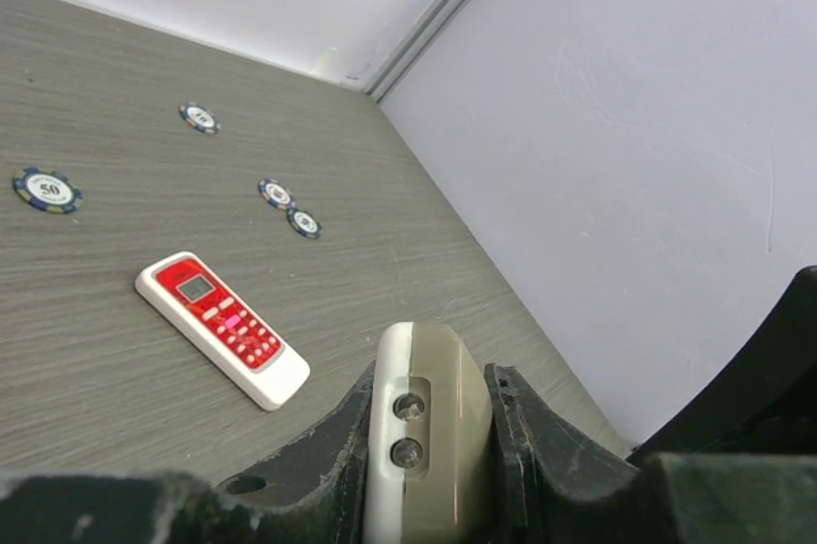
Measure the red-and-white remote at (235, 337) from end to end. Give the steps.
Actual span ≈ 13.3 cm
Opposite edges: (155, 263), (293, 392)
Apparent span = √((293 - 155)² + (392 - 263)²) = 189 px
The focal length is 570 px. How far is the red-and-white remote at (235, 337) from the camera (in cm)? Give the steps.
Distance from the camera = focal length × actual span / apparent span = 570 × 13.3 / 189 = 40.1 cm
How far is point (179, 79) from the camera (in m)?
0.582
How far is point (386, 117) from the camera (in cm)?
93.2
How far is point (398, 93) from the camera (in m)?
0.957
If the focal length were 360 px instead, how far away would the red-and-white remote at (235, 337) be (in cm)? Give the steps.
Distance from the camera = focal length × actual span / apparent span = 360 × 13.3 / 189 = 25.3 cm
